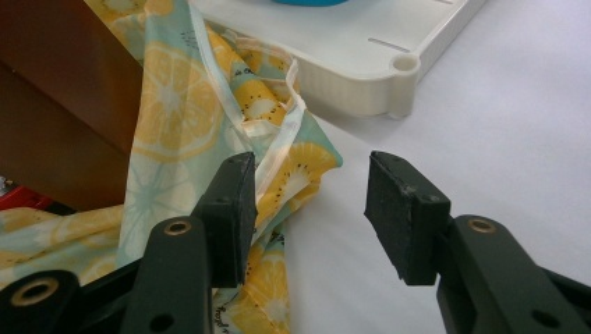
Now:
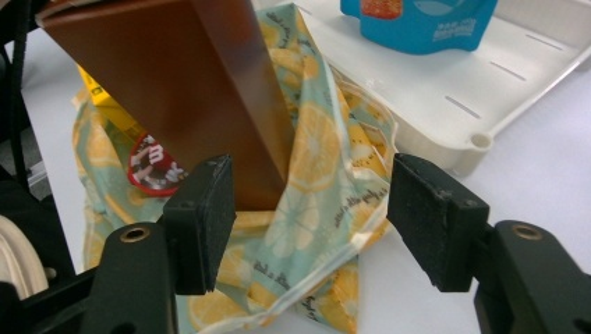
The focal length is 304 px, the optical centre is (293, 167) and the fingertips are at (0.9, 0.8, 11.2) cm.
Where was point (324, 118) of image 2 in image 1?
[184, 64]
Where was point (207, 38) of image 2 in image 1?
out of view
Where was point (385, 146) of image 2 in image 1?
[290, 95]
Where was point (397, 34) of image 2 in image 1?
out of view
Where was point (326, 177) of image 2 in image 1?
[201, 139]
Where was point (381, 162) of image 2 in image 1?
[285, 112]
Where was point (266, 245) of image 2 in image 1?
[120, 246]
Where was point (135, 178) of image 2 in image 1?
out of view
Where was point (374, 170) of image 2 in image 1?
[270, 120]
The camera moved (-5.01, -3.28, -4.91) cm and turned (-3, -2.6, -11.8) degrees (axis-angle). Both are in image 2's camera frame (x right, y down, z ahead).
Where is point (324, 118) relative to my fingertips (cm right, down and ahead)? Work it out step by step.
Match in image 1: (184, 64)
Lens distortion: small
Corrected for the turn = (184, 64) rotated by (3, 2.6, 11.8) degrees = (222, 29)
Shift in x = 222 - 324 = -102 px
Pixels from centre = 222 - 293 = -71 px
Depth = (focal length * move right - pixels from centre * move ahead) / shift = (304 * (-5.01) - (-71) * (-4.91)) / (-102) = (-1523.04 - 348.61) / (-102) = -1871.65 / (-102) = 18.3 cm
Right of the camera = (x - centre x) * depth / focal length = (324 - 293) * 18.3 / 304 = 1.9 cm
Down from the camera = (y - centre y) * depth / focal length = (118 - 167) * 18.3 / 304 = -2.9 cm
Offset = (right, down, depth) - fingertips = (1.9, -2.9, 18.3) - (0.9, 0.8, 11.2) = (1.0, -3.7, 7.1) cm
Would closing now pinch that exact spot? no
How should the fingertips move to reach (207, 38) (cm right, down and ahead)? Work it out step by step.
Match in image 1: out of view, so can't triangulate
Depth ≈ 8.9 cm
Right of the camera = (x - centre x) * depth / focal length = (207 - 293) * 8.9 / 304 = -2.5 cm
Down from the camera = (y - centre y) * depth / focal length = (38 - 167) * 8.9 / 304 = -3.8 cm
Offset = (right, down, depth) - fingertips = (-2.5, -3.8, 8.9) - (0.9, 0.8, 11.2) = (-3.4, -4.6, -2.3) cm
Would closing now pinch that exact spot? no
